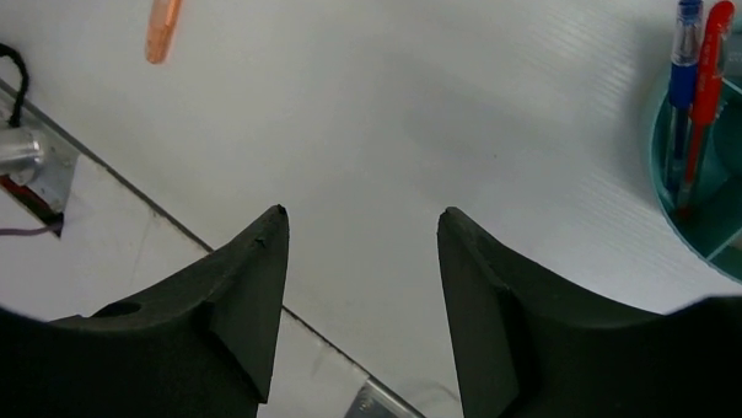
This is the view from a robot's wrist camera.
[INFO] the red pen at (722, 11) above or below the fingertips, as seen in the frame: above
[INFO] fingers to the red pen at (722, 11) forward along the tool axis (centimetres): 9.3
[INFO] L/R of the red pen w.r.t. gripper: right
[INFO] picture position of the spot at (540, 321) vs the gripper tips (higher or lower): lower
